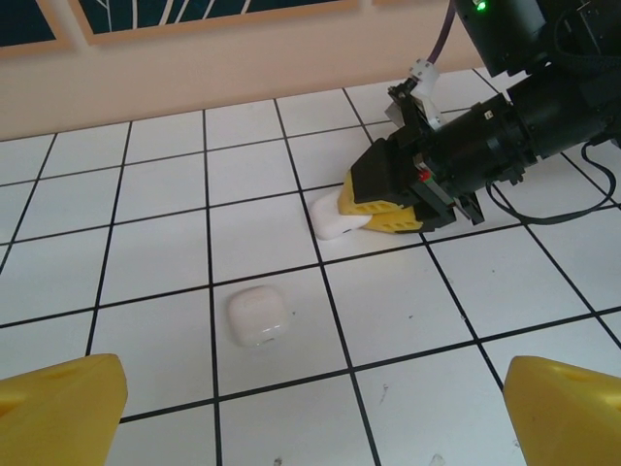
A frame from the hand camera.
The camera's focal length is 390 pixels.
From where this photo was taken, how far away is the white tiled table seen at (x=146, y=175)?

446 millimetres.

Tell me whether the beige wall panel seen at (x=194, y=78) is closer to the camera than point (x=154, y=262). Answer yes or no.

No.

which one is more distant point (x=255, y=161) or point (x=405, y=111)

Point (x=255, y=161).

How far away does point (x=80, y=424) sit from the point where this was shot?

79 millimetres.

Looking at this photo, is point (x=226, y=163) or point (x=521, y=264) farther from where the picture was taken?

Point (x=226, y=163).

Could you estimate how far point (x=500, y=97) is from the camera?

265 millimetres.

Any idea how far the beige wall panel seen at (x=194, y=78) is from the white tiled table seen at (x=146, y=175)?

155 millimetres.

